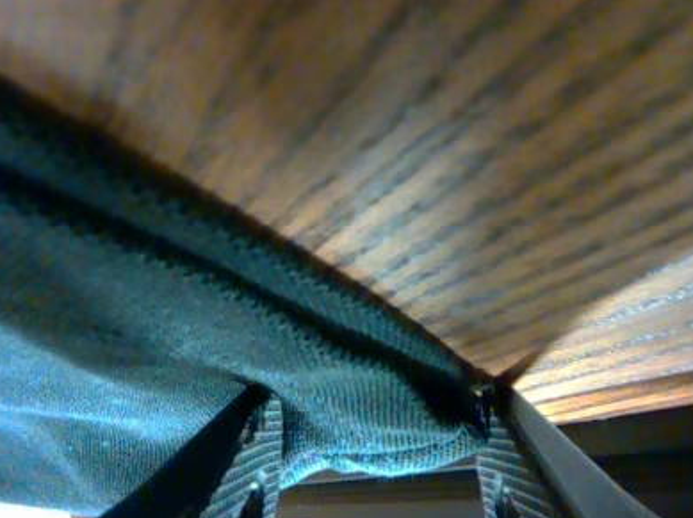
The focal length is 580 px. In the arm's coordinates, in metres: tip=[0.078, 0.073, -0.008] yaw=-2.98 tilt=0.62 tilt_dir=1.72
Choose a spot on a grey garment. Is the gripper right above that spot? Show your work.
Grey garment: at (56, 303)
Spot straight below the gripper: (376, 414)
Offset right in the image ≈ -0.039 m
Offset up in the image ≈ 0.034 m
Image right, in the arm's axes = (cos(yaw), sin(yaw)) = (cos(-2.98), sin(-2.98)) = (-0.987, -0.161)
Image up, in the arm's axes = (-sin(yaw), cos(yaw)) = (0.161, -0.987)
Move = offset right * image right + offset up * image up = -0.039 * (-0.987, -0.161) + 0.034 * (0.161, -0.987) = (0.044, -0.027) m
Goal = tip + move = (0.078, 0.073) + (0.044, -0.027) = (0.122, 0.046) m
Distance to move = sqrt(0.044^2 + (-0.027)^2) = 0.052 m
Lined up (within 0.02 m)? 0.052 >= 0.02, so no
